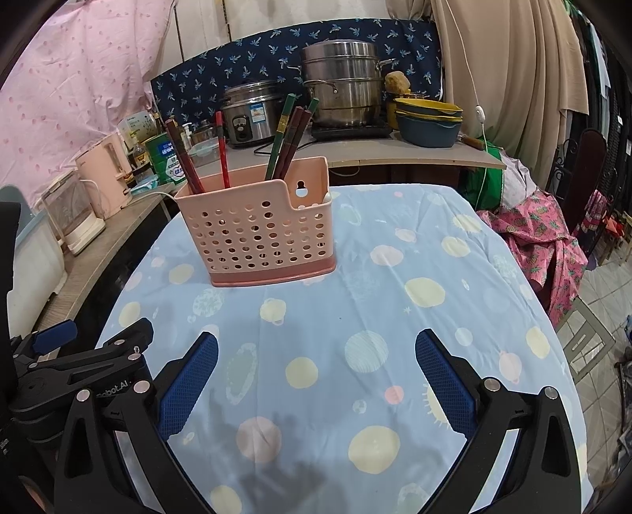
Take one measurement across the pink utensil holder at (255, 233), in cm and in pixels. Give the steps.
Real span ~ 15.9 cm
Edges: (249, 166), (267, 284)
Span in the image = sqrt((267 - 249)**2 + (284 - 166)**2) = 119 px
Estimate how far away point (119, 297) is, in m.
0.34
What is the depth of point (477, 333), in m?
0.23
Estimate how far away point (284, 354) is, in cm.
25.1
